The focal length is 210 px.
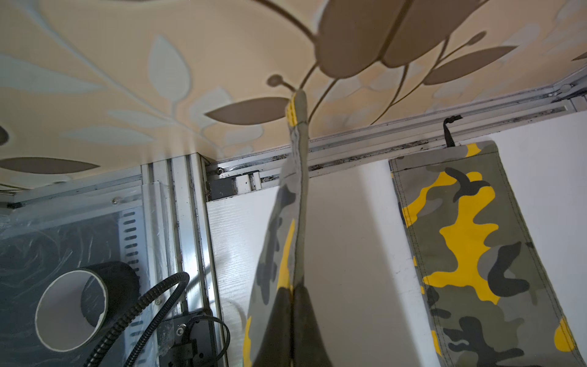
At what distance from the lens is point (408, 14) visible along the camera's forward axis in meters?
0.177

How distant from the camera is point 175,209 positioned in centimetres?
31.7

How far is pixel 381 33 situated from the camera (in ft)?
0.624

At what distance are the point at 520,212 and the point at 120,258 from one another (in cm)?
60.8

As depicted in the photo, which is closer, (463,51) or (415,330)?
(463,51)

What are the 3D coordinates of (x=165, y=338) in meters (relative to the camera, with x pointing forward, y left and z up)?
(0.270, 0.169, -0.192)

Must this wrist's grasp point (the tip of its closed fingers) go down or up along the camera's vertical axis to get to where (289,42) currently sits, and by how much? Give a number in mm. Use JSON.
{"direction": "up", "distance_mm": 164}

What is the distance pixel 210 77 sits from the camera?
0.630 feet

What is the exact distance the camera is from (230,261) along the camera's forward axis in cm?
30.3

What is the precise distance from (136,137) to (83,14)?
152 mm

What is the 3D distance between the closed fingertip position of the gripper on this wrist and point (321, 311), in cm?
23.4

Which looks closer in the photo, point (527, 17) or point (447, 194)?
point (527, 17)

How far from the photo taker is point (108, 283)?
246 mm

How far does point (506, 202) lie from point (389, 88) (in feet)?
0.835

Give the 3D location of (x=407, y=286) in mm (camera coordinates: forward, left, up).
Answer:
(298, -167, -141)

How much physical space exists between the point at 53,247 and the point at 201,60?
348 millimetres

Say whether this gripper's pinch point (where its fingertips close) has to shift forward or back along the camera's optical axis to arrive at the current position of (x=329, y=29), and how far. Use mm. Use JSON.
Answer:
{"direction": "forward", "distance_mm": 79}

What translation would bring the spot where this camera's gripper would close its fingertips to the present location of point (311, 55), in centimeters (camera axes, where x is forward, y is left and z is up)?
(10.1, -1.9, 16.5)

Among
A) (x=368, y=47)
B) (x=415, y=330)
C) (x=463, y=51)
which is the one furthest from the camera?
(x=415, y=330)

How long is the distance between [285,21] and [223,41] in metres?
0.051

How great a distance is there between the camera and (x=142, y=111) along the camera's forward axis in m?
0.213

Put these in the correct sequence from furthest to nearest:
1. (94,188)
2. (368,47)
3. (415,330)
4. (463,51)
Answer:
(94,188) → (415,330) → (463,51) → (368,47)

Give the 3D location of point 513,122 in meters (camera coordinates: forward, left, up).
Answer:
(0.373, -0.404, 0.103)

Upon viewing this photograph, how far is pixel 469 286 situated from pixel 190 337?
0.398 m

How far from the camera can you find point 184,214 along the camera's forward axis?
313 mm

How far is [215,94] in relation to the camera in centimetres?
21.6

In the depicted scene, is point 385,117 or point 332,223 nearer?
point 332,223
